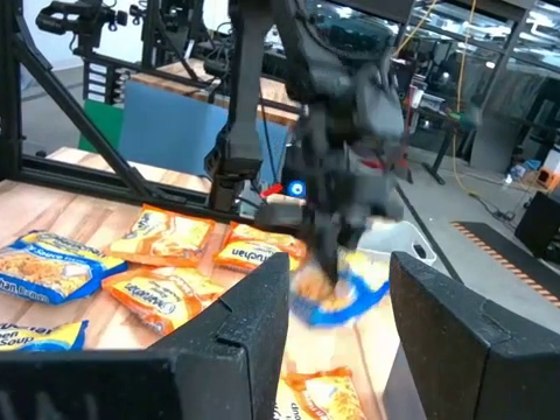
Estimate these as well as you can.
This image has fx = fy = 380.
pixel (89, 55) distance to camera:
171 centimeters
line length pixel (439, 64) to pixel (258, 281):
500 centimeters
direct distance pixel (29, 222)–pixel (338, 236):
45 centimeters
